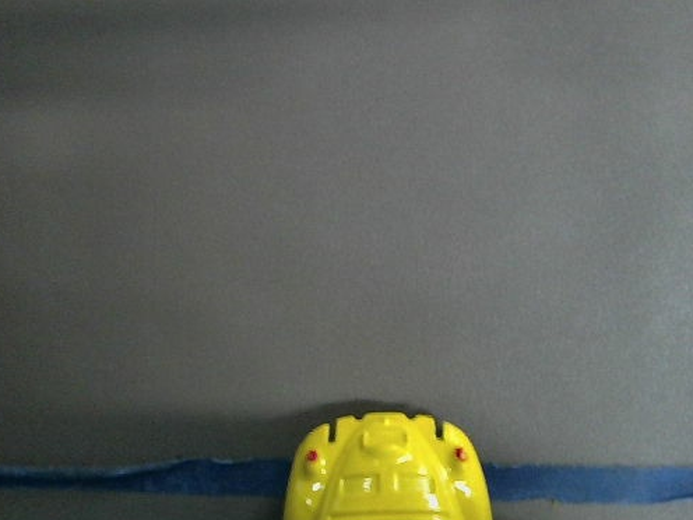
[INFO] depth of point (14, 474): 0.17m
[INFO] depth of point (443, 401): 0.16m
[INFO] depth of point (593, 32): 0.15m
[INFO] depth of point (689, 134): 0.15m
